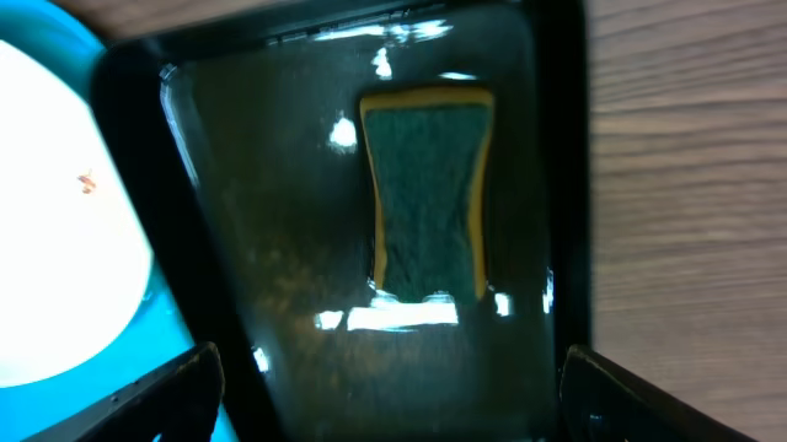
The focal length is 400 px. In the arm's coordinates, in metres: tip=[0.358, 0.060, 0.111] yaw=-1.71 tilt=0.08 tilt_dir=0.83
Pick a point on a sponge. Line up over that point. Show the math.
Sponge: at (427, 123)
Spot straight below the gripper: (403, 226)
Error right in the image ≈ 0.009 m
Error up in the image ≈ 0.045 m
Image right, in the arm's axes = (cos(yaw), sin(yaw)) = (cos(-1.71), sin(-1.71)) = (-0.139, -0.990)
Image up, in the arm's axes = (-sin(yaw), cos(yaw)) = (0.990, -0.139)
Move = error right × image right + error up × image up = 0.009 × (-0.139, -0.990) + 0.045 × (0.990, -0.139) = (0.043, -0.015) m
Goal = tip + move = (0.358, 0.060) + (0.043, -0.015) = (0.401, 0.045) m
Distance to move = √(0.043² + (-0.015)²) = 0.046 m
Lined up to begin with (within 0.02 m)? 0.046 ≥ 0.02, so no
